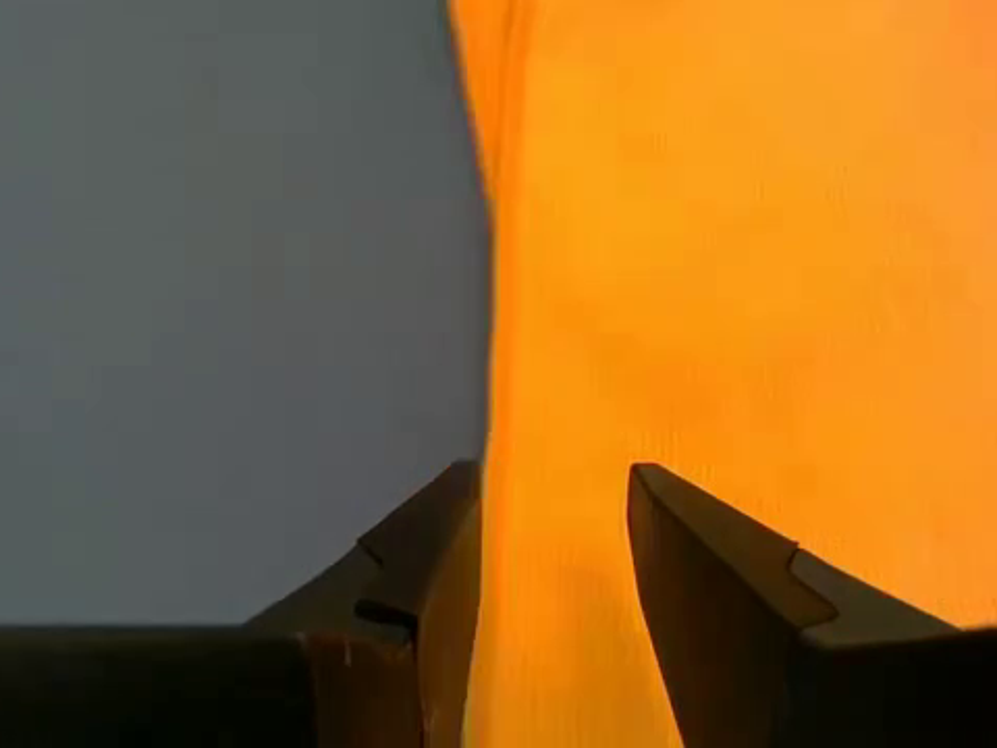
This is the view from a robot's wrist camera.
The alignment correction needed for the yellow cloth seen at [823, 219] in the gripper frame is 7cm to the right and 3cm up.
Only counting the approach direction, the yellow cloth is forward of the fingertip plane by 7cm.
